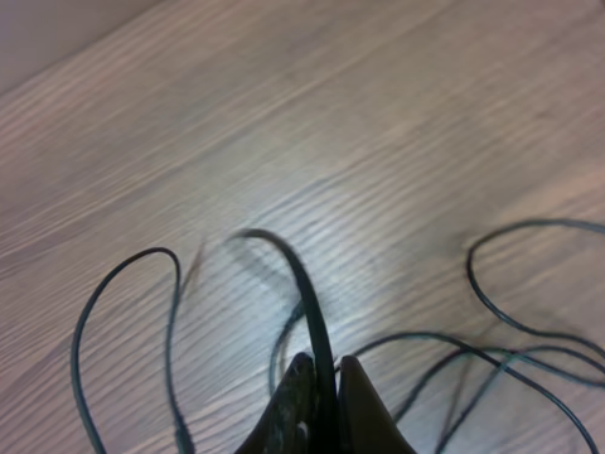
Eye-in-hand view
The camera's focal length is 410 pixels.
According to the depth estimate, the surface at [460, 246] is 367 millimeters from the camera.
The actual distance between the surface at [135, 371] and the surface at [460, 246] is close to 323 millimeters.
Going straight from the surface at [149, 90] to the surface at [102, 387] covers 292 millimeters.
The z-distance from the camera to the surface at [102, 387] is 393 millimeters.
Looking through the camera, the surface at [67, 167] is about 429 millimeters away.
